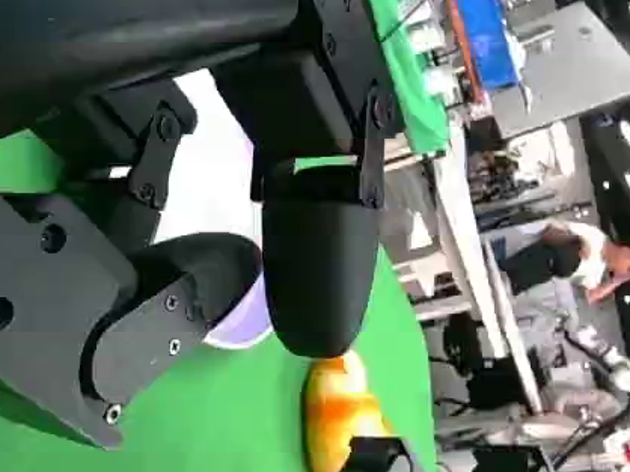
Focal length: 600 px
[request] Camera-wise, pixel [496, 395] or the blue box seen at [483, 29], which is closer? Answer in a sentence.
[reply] Of the two, pixel [496, 395] and the blue box seen at [483, 29], the one nearest the camera is the blue box seen at [483, 29].
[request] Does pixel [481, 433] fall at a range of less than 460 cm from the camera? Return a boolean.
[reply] True
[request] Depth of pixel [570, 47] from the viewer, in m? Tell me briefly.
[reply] Pixel [570, 47] sits 1.558 m from the camera.
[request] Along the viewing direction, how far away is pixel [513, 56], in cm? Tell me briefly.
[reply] Pixel [513, 56] sits 117.1 cm from the camera.
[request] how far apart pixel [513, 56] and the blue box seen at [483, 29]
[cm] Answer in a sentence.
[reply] The straight-line distance between pixel [513, 56] and the blue box seen at [483, 29] is 8.5 cm.
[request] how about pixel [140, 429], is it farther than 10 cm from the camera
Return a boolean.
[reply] True
